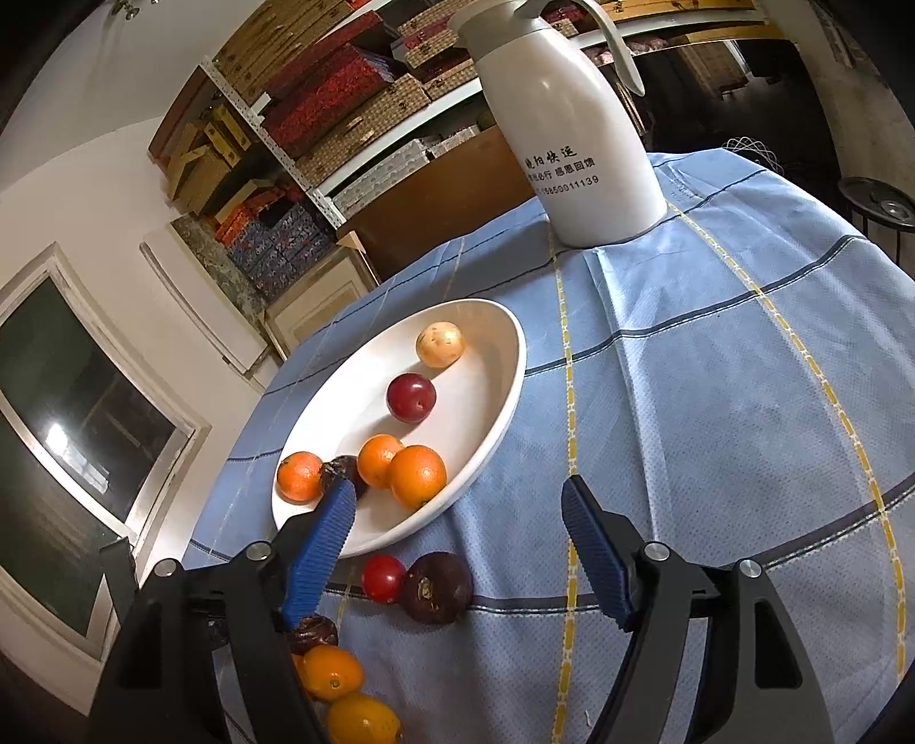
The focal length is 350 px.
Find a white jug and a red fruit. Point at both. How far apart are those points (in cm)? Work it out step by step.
White jug: pixel (567, 127), depth ≈ 24.8 cm
Red fruit: pixel (411, 394), depth ≈ 26.0 cm
Difference in the image plane ≈ 27.9 cm
Depth difference = 26.0 - 24.8 = 1.2 cm
Distance = sqrt(difference in the image plane^2 + depth difference^2) = sqrt(27.9^2 + 1.2^2) = 27.9 cm
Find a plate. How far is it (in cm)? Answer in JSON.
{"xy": [478, 391], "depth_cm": 26.7}
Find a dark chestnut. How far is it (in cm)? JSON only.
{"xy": [436, 590], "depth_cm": 15.6}
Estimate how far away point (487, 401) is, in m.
0.252
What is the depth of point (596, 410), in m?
0.201
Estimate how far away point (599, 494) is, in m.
0.165
